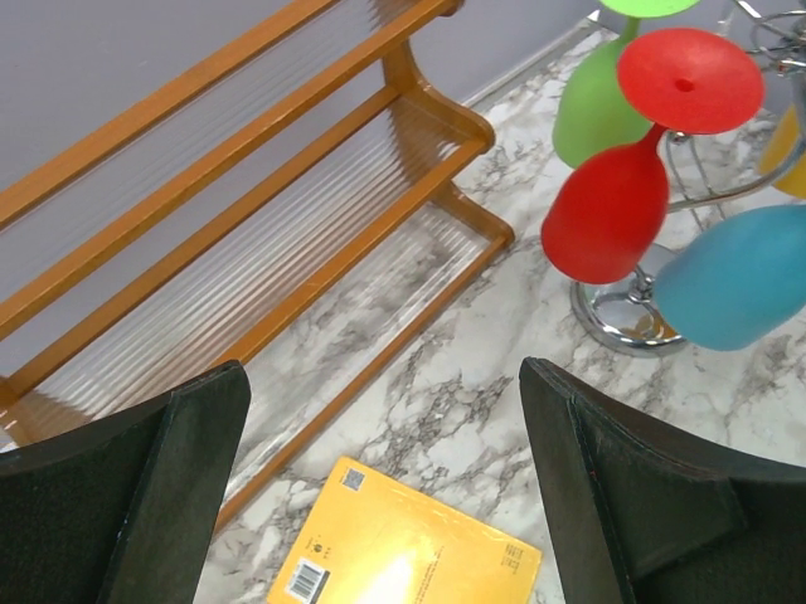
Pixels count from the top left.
How far should you strafe to line up with the yellow book @ 375,541 in cm? Roughly is fine.
Answer:
left by 2 centimetres
how far do I still have to push forward to be even with the yellow book @ 375,541
In cm, please. Roughly is fine.
Answer:
5 centimetres
